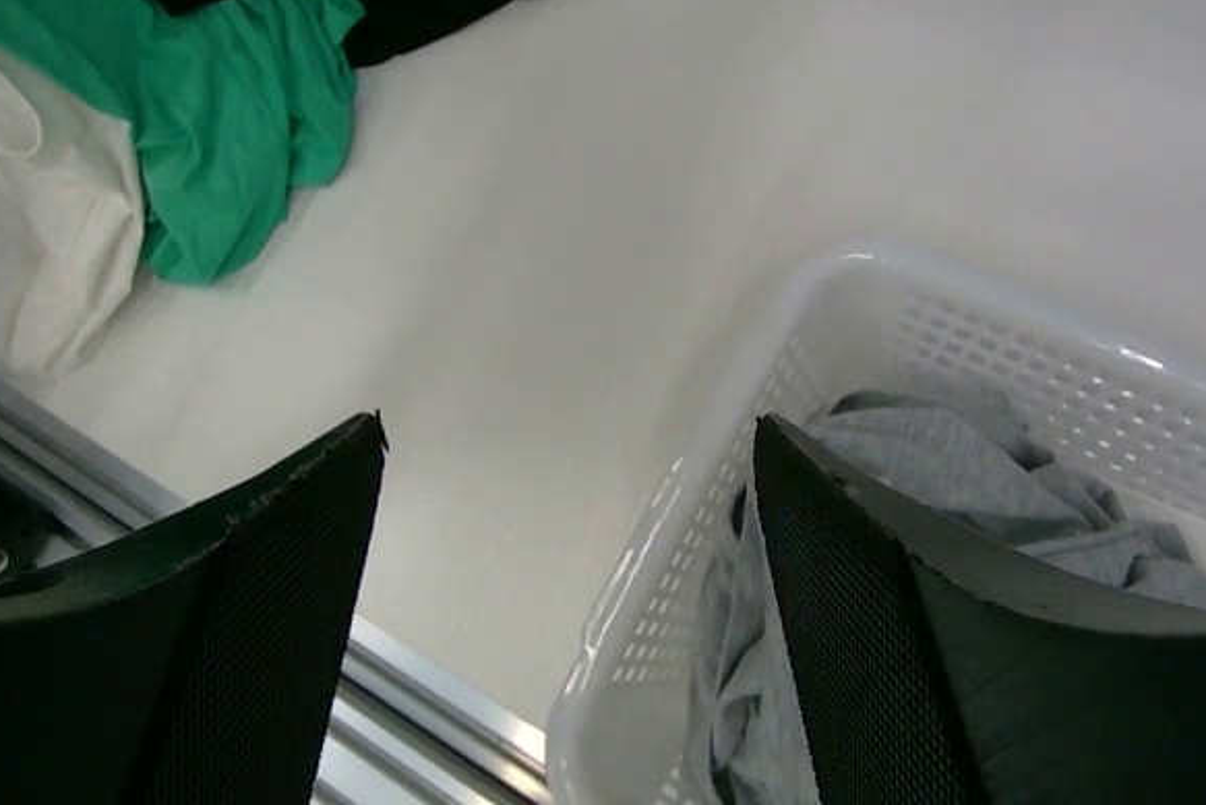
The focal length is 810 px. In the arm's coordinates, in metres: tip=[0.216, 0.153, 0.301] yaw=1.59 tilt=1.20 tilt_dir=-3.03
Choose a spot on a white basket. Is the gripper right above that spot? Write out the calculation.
White basket: at (880, 317)
Going straight down, the gripper lands at: (672, 510)
Gap right in the picture: about 0.090 m
Gap up in the picture: about 0.081 m
Picture right, in the arm's axes = (cos(yaw), sin(yaw)) = (cos(1.59), sin(1.59)) = (-0.019, 1.000)
Picture up, in the arm's axes = (-sin(yaw), cos(yaw)) = (-1.000, -0.019)
Move = gap right * picture right + gap up * picture up = 0.090 * (-0.019, 1.000) + 0.081 * (-1.000, -0.019) = (-0.083, 0.088) m
New position = tip + move = (0.216, 0.153) + (-0.083, 0.088) = (0.133, 0.241) m
Distance to move = sqrt((-0.083)^2 + 0.088^2) = 0.121 m
Lined up (within 0.02 m)? 0.121 >= 0.02, so no
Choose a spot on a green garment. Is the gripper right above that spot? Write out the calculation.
Green garment: at (232, 92)
Going straight down, the gripper lands at: (672, 510)
Gap right in the picture: about -0.269 m
Gap up in the picture: about 0.259 m
Picture right, in the arm's axes = (cos(yaw), sin(yaw)) = (cos(1.59), sin(1.59)) = (-0.019, 1.000)
Picture up, in the arm's axes = (-sin(yaw), cos(yaw)) = (-1.000, -0.019)
Move = gap right * picture right + gap up * picture up = -0.269 * (-0.019, 1.000) + 0.259 * (-1.000, -0.019) = (-0.254, -0.274) m
New position = tip + move = (0.216, 0.153) + (-0.254, -0.274) = (-0.038, -0.121) m
Distance to move = sqrt((-0.254)^2 + (-0.274)^2) = 0.374 m
Lined up (within 0.02 m)? 0.374 >= 0.02, so no
